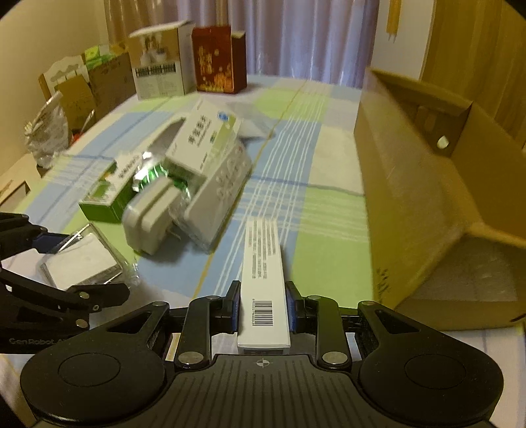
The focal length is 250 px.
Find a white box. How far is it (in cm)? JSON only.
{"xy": [263, 333], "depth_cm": 10.6}
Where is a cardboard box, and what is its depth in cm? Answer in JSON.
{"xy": [161, 55], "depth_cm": 42.3}
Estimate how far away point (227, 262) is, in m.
0.228
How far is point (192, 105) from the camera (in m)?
0.472
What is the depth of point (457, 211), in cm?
9.1
